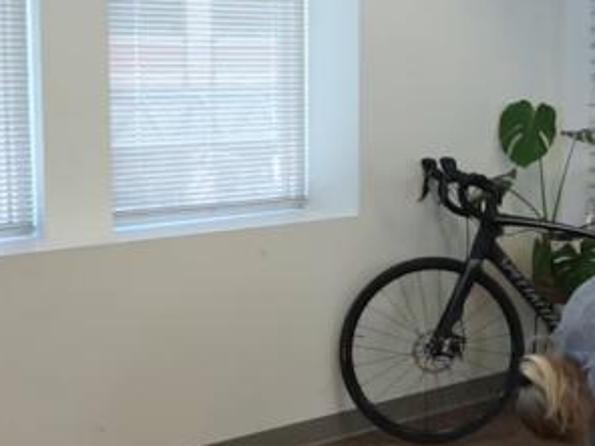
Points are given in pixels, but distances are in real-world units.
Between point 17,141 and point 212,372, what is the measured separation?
107 centimetres

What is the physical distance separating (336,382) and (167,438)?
79 centimetres

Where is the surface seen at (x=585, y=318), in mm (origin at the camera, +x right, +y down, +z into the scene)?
(733, 244, 3350)

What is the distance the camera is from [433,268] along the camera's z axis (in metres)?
5.39

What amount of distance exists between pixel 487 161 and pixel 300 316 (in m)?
1.17

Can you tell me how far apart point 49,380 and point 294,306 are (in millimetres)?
1041

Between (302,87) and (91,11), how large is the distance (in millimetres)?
1134

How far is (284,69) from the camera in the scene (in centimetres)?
537

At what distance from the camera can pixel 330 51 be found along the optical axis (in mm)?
5302

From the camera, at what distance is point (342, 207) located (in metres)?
5.32

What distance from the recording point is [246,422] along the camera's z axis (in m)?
5.00

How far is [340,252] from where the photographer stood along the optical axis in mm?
5224

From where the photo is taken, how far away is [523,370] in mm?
3311

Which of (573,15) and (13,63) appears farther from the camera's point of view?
(573,15)

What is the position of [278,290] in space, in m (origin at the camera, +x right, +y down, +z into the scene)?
(-0.07, 0.25, 5.04)

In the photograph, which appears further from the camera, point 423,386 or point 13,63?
point 423,386

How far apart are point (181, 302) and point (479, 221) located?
125cm

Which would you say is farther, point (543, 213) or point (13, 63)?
point (543, 213)

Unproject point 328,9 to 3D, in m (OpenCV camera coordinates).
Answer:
(0.12, -0.85, 5.30)

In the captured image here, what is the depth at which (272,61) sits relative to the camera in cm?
533

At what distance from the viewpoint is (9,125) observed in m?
4.56
